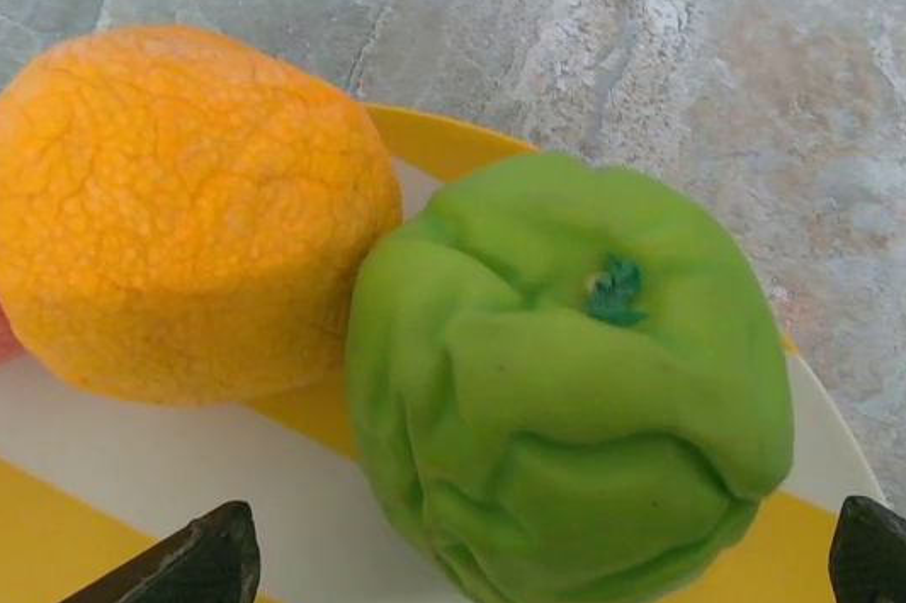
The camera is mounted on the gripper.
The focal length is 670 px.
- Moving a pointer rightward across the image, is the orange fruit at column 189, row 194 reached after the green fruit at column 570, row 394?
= no
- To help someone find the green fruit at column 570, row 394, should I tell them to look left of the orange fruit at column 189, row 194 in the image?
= no
